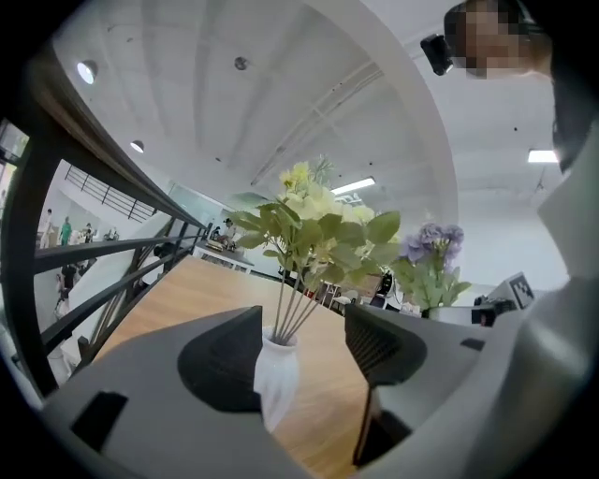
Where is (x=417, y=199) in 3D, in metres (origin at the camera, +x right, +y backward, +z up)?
(2.821, -2.783, 0.954)

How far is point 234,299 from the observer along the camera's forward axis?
44.6 centimetres

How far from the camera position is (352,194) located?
10.179 ft

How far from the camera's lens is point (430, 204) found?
8.714 ft

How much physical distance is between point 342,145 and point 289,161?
1.594 meters

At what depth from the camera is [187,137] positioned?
140.02 inches

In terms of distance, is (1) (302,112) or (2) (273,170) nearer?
(1) (302,112)

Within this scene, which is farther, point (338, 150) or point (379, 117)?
point (338, 150)

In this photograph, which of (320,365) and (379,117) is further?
(379,117)

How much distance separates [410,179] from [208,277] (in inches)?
142.83

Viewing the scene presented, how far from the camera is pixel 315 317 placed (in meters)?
0.561

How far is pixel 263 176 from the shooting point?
4588 mm

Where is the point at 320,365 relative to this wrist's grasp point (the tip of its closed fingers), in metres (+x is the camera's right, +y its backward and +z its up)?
(0.034, -0.133, -0.220)

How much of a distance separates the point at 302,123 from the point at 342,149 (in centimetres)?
96.0

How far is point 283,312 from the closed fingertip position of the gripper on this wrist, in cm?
45.8

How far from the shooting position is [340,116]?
1904 mm

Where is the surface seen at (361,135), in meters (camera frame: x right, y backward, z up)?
(1.113, -2.140, 1.921)

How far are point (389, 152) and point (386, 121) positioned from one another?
2.065ft

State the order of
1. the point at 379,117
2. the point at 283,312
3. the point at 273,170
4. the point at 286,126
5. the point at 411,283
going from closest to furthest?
the point at 411,283 < the point at 283,312 < the point at 379,117 < the point at 286,126 < the point at 273,170

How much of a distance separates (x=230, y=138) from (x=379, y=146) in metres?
3.844

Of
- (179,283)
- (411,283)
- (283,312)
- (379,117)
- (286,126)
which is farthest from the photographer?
(286,126)

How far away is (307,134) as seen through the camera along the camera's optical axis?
2514 mm

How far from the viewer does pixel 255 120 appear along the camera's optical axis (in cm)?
253.9

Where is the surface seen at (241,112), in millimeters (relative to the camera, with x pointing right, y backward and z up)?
(-1345, -2378, 2828)

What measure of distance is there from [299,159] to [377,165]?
1954mm

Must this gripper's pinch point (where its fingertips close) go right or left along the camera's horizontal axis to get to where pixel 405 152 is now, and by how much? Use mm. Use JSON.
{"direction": "right", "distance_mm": 1912}

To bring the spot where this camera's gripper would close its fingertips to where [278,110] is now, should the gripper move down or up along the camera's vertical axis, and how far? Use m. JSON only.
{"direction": "up", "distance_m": 2.592}
